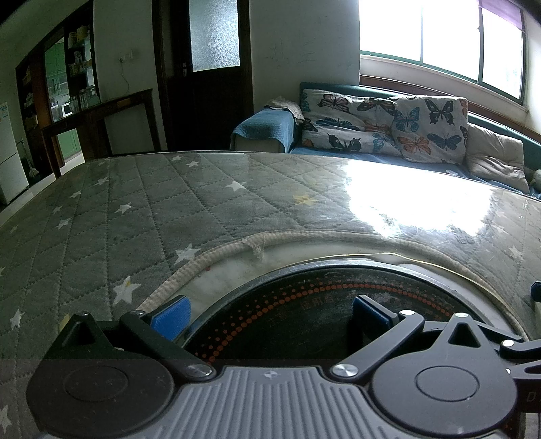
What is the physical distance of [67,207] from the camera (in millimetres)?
271

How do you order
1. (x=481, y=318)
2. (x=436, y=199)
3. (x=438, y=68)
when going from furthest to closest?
(x=438, y=68) > (x=436, y=199) > (x=481, y=318)

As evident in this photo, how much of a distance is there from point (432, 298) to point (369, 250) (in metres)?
0.065

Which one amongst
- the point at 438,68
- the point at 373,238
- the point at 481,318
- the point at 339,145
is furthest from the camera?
the point at 438,68

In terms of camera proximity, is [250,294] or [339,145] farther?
[339,145]

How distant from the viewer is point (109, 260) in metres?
0.185

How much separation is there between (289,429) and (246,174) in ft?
0.968

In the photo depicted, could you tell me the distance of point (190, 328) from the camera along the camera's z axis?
5.56 inches

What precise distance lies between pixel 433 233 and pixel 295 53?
1.704 m

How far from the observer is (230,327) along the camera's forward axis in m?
0.143

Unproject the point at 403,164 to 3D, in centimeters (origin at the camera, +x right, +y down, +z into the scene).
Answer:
(67.8, -38.0, 114.9)

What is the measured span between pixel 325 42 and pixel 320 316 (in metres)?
1.802

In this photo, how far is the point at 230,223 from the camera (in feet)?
0.729

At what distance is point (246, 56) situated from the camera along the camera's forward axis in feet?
4.708

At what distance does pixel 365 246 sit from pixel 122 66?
8.198ft

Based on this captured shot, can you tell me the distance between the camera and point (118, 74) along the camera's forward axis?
161.0cm

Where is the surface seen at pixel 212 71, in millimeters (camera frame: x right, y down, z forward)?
(-491, -1355, 1687)

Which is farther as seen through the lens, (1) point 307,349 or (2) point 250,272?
(2) point 250,272

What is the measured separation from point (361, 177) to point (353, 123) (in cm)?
121.5

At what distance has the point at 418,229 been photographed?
0.208m

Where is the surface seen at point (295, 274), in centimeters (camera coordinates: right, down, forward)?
(1.6, 2.6, 17.7)

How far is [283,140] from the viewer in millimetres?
1071

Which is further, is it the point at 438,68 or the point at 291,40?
the point at 438,68
